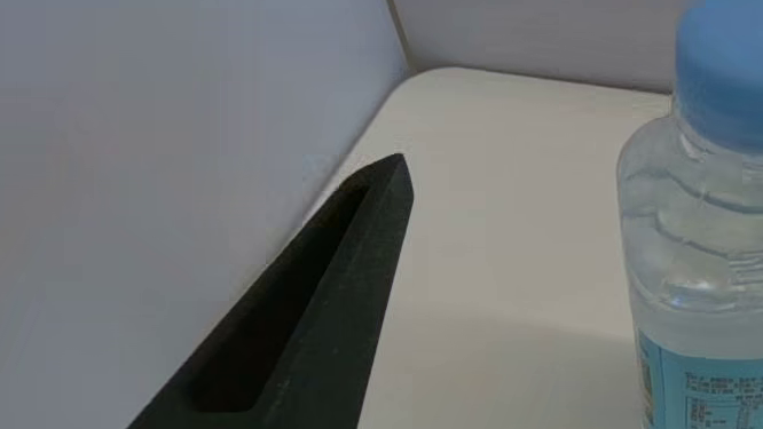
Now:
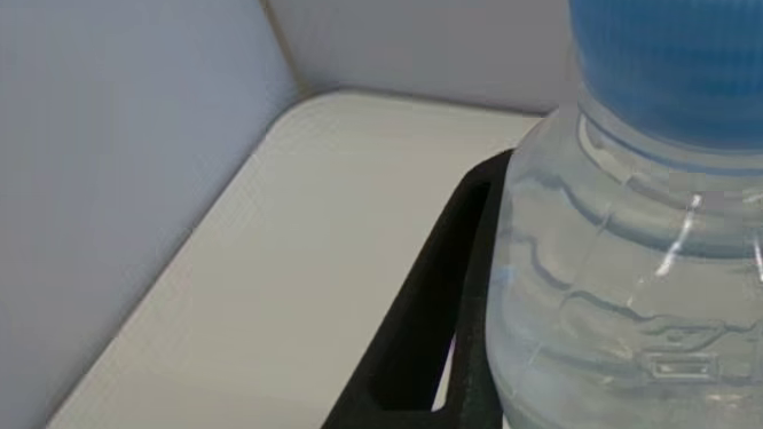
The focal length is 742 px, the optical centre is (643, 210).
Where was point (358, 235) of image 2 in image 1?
[467, 186]
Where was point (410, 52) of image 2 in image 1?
[509, 31]
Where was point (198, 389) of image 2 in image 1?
hidden
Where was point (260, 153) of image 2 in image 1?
[382, 119]
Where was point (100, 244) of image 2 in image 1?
[265, 187]
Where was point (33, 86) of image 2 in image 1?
[227, 55]
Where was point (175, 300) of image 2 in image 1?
hidden
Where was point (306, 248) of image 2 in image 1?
[424, 196]
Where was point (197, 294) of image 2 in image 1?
hidden
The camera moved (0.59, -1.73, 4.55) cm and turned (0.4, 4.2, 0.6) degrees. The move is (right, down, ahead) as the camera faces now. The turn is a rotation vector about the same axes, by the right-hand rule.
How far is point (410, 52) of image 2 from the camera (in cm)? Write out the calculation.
Match in image 1: (509, 31)
Lens distortion: small
Corrected for the turn = (509, 31) rotated by (-0.4, -4.2, -0.6) degrees = (450, 35)
Disparity in x = 450 − 410 = 40 px
Pixels from centre = 450 − 643 = -193 px
Depth = (focal length × move right − pixels from centre × move ahead) / disparity = (742 × 0.59 − (-193) × 4.55) / 40 = (437.78 − (-878.15)) / 40 = 1315.93 / 40 = 32.9 cm
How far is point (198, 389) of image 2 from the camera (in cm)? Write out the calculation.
Match in image 1: hidden, so can't triangulate
Depth ≈ 24.5 cm
